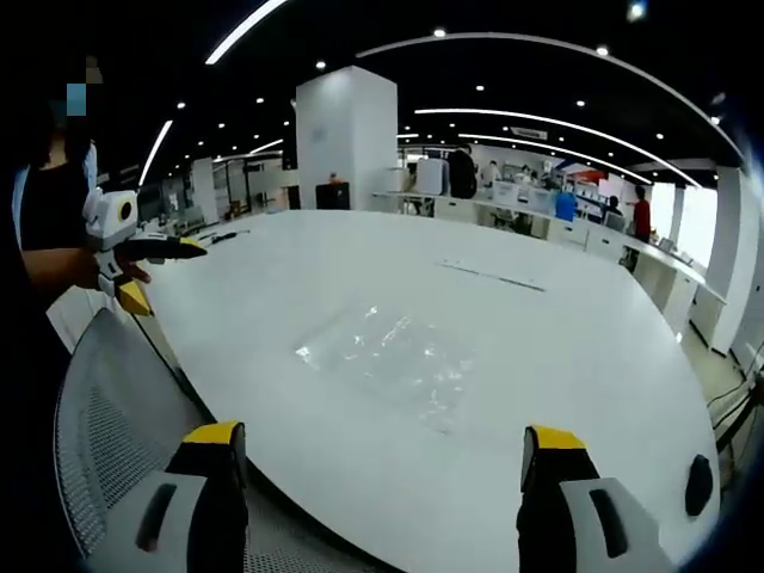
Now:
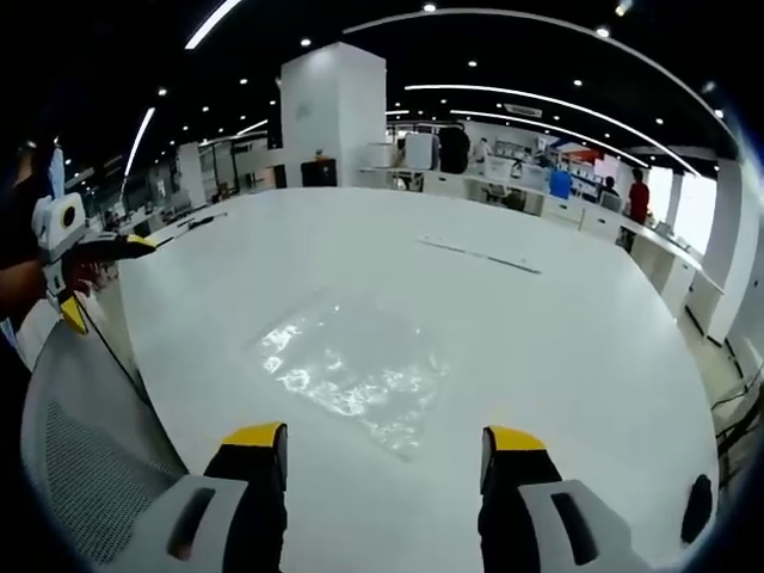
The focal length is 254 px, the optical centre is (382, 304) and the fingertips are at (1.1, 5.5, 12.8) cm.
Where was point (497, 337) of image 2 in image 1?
[512, 343]
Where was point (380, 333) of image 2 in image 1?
[410, 339]
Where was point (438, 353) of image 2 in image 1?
[462, 356]
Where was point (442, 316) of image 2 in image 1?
[463, 326]
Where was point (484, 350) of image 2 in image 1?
[501, 353]
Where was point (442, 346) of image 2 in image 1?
[465, 350]
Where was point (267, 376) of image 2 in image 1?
[313, 374]
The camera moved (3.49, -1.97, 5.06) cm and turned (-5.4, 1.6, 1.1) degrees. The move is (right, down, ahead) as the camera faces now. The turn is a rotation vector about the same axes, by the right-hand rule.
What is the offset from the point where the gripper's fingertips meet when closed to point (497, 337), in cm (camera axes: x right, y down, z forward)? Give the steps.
Match in image 1: (512, 343)
Lens distortion: too large to triangulate
Depth by eye ~ 30.6 cm
Right of the camera ~ 15.0 cm
Down from the camera ~ 4.3 cm
From the fingertips = (right, down, depth) - fingertips = (15.0, 4.3, 30.6) - (1.1, 5.5, 12.8) = (13.9, -1.2, 17.8) cm
Is that point where the fingertips would close? no
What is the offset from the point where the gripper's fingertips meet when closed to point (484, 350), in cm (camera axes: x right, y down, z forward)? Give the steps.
Match in image 1: (501, 353)
Lens distortion: too large to triangulate
Depth by eye ~ 28.8 cm
Right of the camera ~ 12.4 cm
Down from the camera ~ 5.6 cm
From the fingertips = (right, down, depth) - fingertips = (12.4, 5.6, 28.8) - (1.1, 5.5, 12.8) = (11.3, 0.1, 16.0) cm
Is that point where the fingertips would close? no
